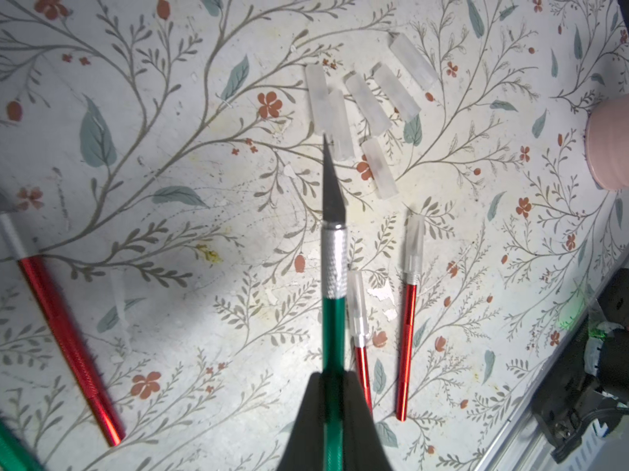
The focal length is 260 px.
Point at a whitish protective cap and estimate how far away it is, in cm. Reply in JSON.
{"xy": [372, 149], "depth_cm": 18.1}
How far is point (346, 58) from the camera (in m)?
0.18
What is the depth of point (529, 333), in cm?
24.9
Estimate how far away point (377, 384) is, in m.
0.19
